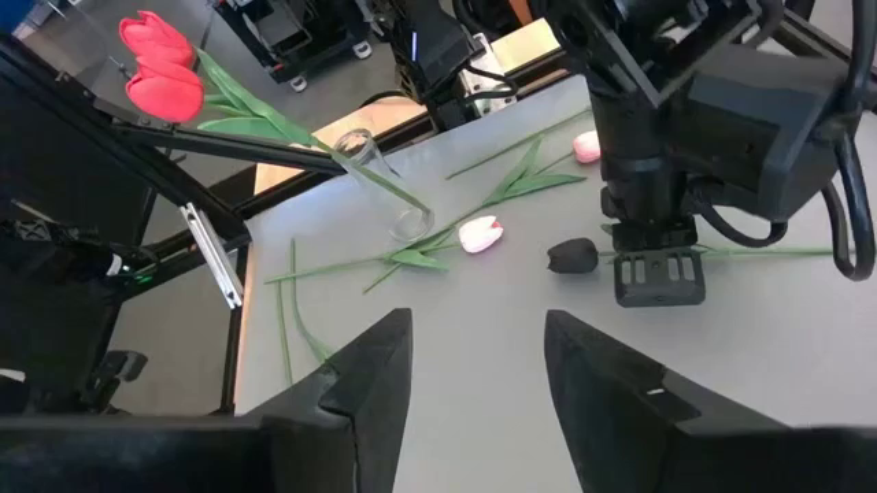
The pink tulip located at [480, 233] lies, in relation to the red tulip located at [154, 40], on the right side of it in the image.
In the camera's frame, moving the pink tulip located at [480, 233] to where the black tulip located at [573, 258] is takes 0.081 m to the right, 0.025 m down and 0.061 m back.
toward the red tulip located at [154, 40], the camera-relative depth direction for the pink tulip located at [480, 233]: closer
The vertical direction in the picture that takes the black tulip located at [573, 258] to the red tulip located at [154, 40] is up.
